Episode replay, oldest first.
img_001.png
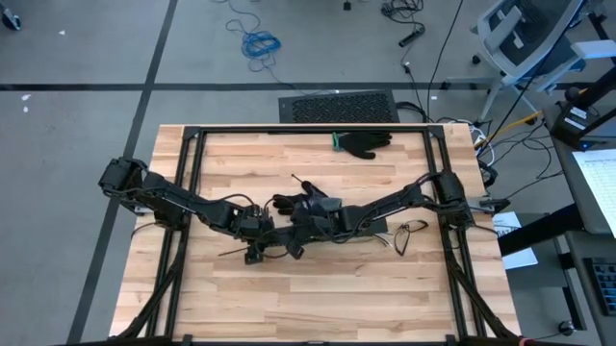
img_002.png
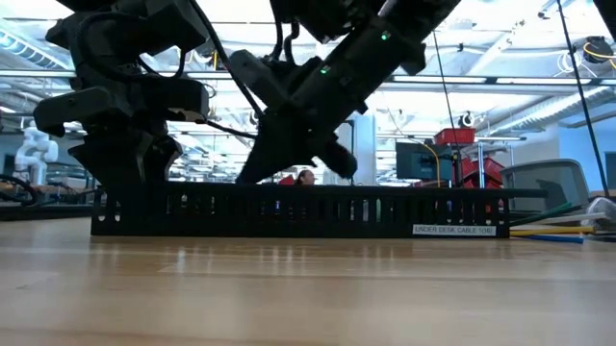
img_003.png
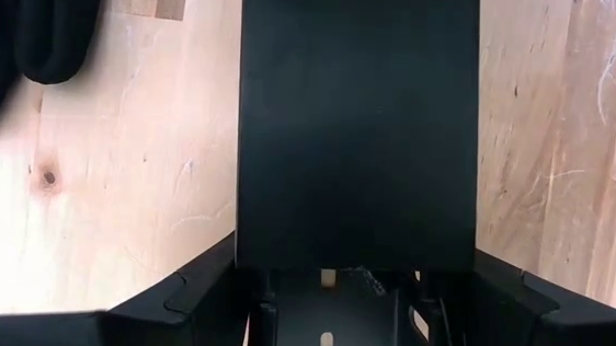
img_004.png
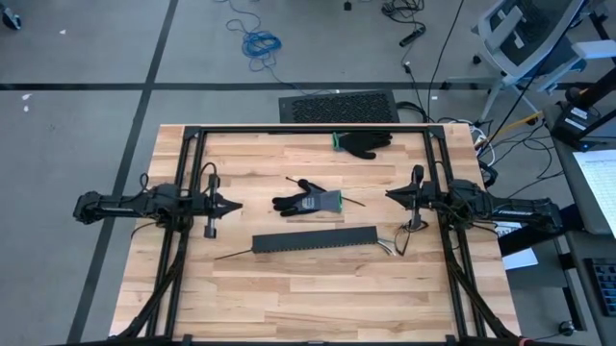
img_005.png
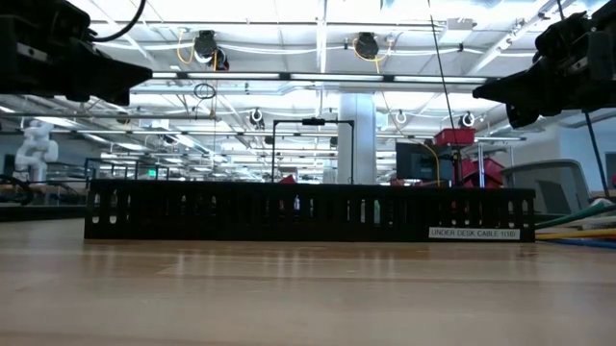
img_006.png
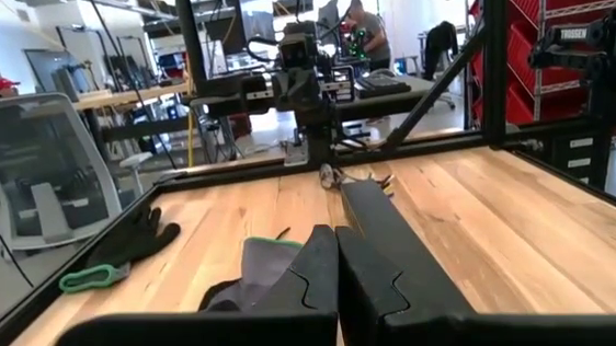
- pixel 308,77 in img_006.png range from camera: 538 mm.
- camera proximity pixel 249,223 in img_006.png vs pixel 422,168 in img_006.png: Pixel 249,223 in img_006.png.
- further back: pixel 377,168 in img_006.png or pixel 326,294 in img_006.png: Pixel 377,168 in img_006.png.
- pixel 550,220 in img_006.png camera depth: 423 mm.
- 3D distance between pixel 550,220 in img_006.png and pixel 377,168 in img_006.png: 306 mm.
